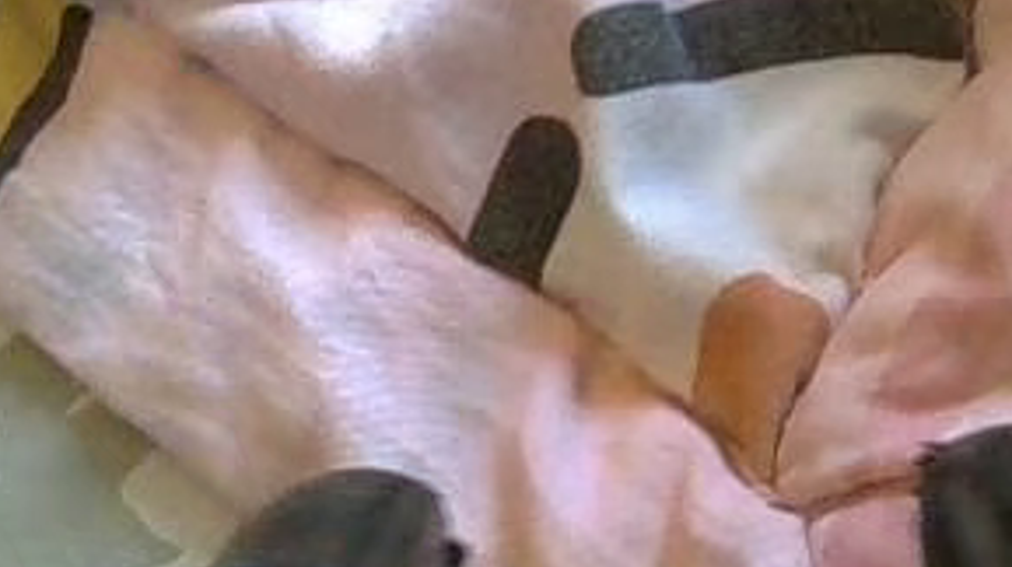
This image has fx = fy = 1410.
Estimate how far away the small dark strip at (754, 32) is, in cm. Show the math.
Physical size ≈ 5.0 cm
Opposite edges: (572, 51), (966, 12)
Size in the image = √((966 − 572)² + (51 − 12)²) = 396 px
Depth = focal length × physical size ÷ size in the image = 1410 × 5.0 ÷ 396 = 17.8 cm
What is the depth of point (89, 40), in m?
0.194
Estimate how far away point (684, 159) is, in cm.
17.6
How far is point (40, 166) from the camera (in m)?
0.192
